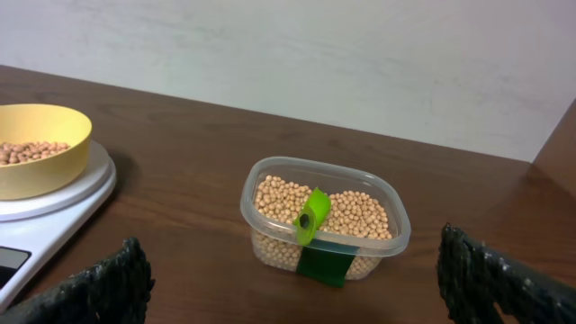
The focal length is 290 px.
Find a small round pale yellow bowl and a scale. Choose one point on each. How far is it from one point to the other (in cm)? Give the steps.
Small round pale yellow bowl: pixel (32, 122), depth ≈ 30.9 cm
Scale: pixel (42, 219), depth ≈ 26.3 cm
Difference across the image ≈ 10.6 cm
Depth difference = 30.9 − 26.3 = 4.6 cm
Straight-line distance = √(difference across the image² + depth difference²) = √(10.6² + 4.6²) = 11.6 cm
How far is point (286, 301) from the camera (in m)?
0.265
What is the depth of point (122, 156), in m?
0.405
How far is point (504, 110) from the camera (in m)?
0.605
